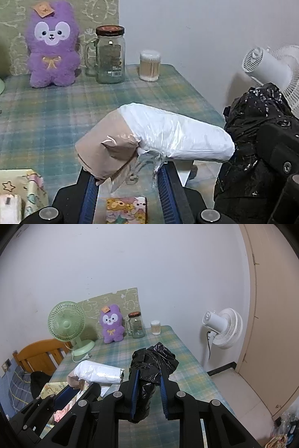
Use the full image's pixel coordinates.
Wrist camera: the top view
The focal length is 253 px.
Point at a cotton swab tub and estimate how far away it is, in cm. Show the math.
Pixel: (150, 65)
Edges: (148, 81), (150, 50)
Size in pixels = √((150 - 148)² + (81 - 50)²) = 31 px
Actual size ≈ 8.3 cm
Depth = focal length · actual size / size in pixels = 253 · 8.3 / 31 = 67.7 cm
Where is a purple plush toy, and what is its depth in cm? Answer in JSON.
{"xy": [52, 46], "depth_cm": 59.1}
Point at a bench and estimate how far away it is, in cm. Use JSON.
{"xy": [49, 122], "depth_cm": 49.3}
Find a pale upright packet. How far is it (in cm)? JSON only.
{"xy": [10, 210], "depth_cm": 21.5}
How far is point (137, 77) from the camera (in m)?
0.69
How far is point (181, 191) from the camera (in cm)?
9.5
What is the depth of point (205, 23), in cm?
76.3
